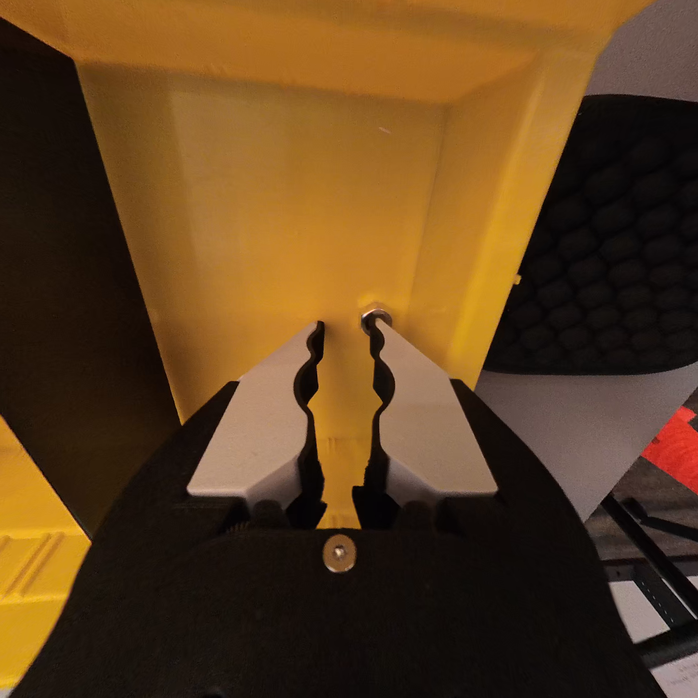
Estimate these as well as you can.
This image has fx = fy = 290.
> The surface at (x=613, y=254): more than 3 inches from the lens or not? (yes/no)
yes
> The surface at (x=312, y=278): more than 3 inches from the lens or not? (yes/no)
yes
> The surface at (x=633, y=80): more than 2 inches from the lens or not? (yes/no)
yes
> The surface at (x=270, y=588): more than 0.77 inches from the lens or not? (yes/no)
yes
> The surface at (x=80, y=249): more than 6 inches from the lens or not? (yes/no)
no
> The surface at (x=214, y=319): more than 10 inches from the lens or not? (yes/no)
no
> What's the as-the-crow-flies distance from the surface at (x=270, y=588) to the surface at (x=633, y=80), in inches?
8.0 inches
